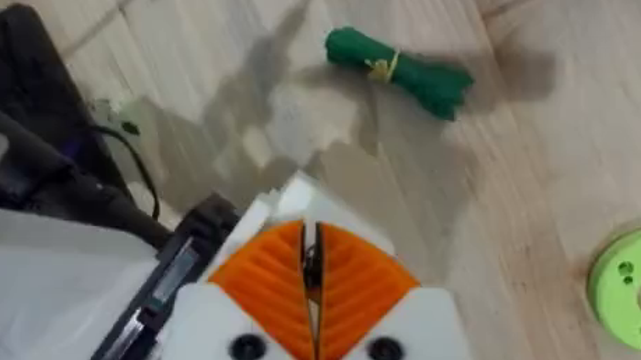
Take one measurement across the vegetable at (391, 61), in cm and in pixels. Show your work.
Physical size ≈ 9.6 cm
Edges: (332, 31), (464, 99)
Size in the image = √((464 − 332)² + (99 − 31)²) = 148 px
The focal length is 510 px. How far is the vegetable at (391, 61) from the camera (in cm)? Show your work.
Distance = focal length × physical size ÷ size in the image = 510 × 9.6 ÷ 148 = 33.1 cm
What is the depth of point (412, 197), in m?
0.375
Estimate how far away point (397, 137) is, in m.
0.366
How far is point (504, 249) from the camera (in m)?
0.376
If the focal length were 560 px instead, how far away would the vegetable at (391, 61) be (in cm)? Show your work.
Distance = focal length × physical size ÷ size in the image = 560 × 9.6 ÷ 148 = 36.3 cm
